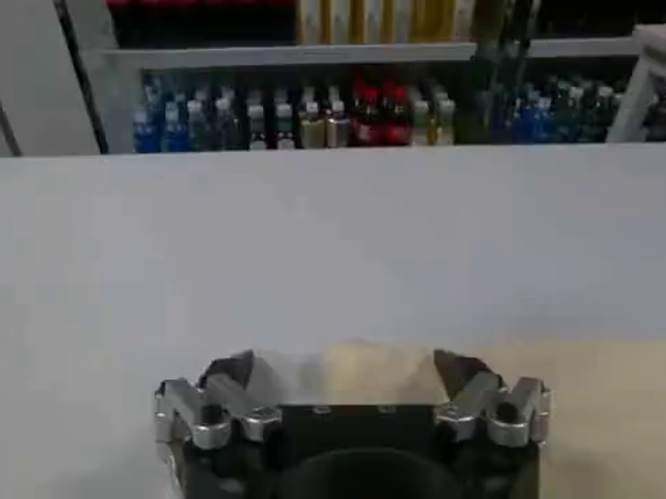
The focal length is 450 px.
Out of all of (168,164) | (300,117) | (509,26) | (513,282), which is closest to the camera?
(513,282)

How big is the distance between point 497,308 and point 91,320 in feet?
0.768

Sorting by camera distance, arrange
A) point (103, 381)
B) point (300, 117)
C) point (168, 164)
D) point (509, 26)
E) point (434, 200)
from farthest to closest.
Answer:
1. point (300, 117)
2. point (509, 26)
3. point (168, 164)
4. point (434, 200)
5. point (103, 381)

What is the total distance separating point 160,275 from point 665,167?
443mm

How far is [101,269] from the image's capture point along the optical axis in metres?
0.288

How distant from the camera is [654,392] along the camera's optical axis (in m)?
0.219

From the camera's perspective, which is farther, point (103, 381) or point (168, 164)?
point (168, 164)

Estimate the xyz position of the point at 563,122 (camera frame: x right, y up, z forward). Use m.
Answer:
(0.629, 0.346, 1.241)

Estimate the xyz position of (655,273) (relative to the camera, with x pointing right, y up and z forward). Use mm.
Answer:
(209, -15, 294)

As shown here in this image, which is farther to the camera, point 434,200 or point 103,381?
point 434,200

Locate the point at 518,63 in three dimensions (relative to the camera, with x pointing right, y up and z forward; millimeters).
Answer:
(429, 431, 1049)

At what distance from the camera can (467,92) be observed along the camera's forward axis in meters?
1.193

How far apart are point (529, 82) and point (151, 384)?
141.0 centimetres

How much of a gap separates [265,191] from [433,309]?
177 mm

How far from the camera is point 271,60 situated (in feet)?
3.510

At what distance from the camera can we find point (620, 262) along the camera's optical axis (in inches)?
11.91

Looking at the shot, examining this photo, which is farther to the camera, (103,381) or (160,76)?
(160,76)

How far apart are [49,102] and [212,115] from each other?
94.4cm

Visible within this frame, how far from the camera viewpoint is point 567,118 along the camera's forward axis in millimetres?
1232

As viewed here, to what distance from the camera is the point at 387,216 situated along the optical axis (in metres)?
0.343

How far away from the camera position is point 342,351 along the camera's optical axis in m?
0.235

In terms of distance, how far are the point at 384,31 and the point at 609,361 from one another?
1.039 meters

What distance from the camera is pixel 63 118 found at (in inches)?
66.82
